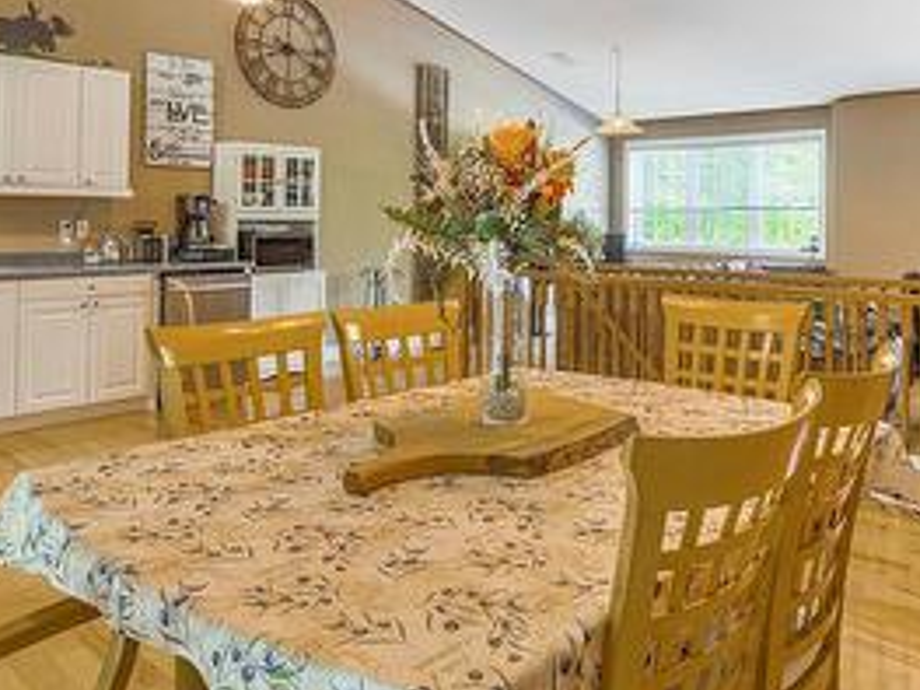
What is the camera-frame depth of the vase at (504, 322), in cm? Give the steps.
Opposite edges: (504, 247), (503, 424)
Actual span across the line of sight ≈ 37.8 cm
Span in the image = √((504 − 503)² + (424 − 247)²) = 177 px
Focal length ≈ 860 px
Depth = focal length × actual span / span in the image = 860 × 37.8 / 177 = 183.7 cm
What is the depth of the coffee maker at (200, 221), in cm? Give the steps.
Opposite edges: (197, 194), (197, 247)
Actual span across the line of sight ≈ 37.7 cm
Span in the image = 247 − 194 = 53 px
Depth = focal length × actual span / span in the image = 860 × 37.7 / 53 = 611.7 cm
